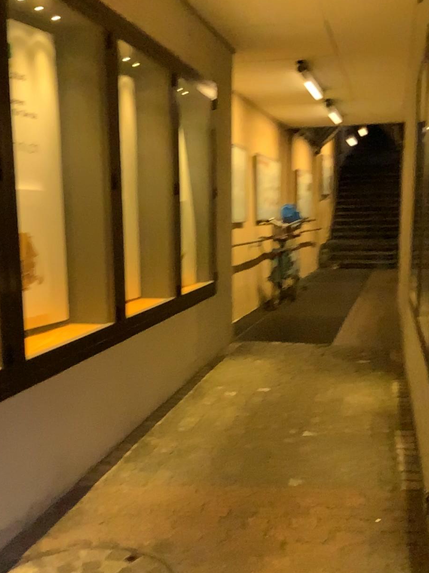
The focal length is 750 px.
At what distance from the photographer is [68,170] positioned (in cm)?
383

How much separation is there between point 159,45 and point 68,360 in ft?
7.64

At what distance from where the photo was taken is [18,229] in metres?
3.70

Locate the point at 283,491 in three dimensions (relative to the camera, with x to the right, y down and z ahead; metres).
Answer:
(0.31, 0.92, 3.30)

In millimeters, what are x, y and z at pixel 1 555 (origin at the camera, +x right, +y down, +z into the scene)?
(-784, 985, 2684)

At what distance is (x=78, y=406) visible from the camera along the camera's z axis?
3.59 m

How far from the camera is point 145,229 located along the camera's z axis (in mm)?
4782

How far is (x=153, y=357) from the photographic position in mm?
4780

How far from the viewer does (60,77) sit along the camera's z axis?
3774 mm

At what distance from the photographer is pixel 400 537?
2.81 meters

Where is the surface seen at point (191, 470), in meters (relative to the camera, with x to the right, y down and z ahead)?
(-0.11, 0.88, 3.56)

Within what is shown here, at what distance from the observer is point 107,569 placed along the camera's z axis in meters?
2.57

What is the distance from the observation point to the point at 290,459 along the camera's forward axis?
372 cm
